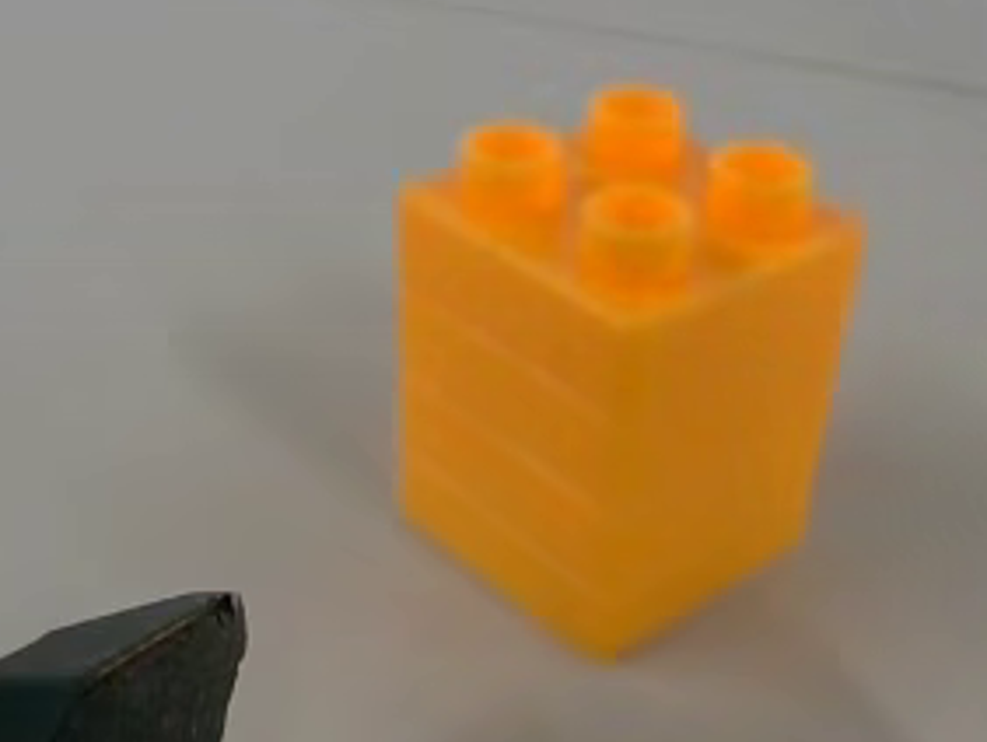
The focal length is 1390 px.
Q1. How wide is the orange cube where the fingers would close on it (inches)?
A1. around 1.8 in

